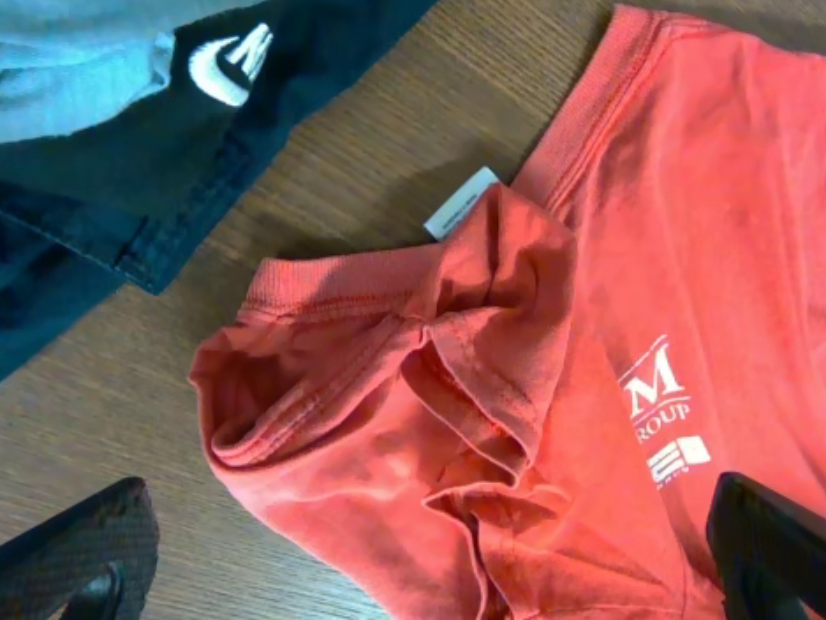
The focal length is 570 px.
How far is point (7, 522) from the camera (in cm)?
18.9
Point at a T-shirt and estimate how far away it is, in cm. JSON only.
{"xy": [694, 310], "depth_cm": 25.3}
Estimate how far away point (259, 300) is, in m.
0.190
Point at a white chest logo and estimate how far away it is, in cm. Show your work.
Location: (217, 85)
Opposite edges: (202, 44), (258, 70)
Size in pixels = sqrt((258 - 202)^2 + (70 - 44)^2) = 62 px
Actual size ≈ 1.5 cm
Depth = focal length * actual size / size in pixels = 570 * 1.5 / 62 = 13.8 cm
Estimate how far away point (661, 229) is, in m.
0.236
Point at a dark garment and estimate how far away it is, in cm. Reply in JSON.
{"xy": [2, 256], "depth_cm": 15.5}
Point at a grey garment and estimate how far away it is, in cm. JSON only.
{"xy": [9, 64], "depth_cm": 11.3}
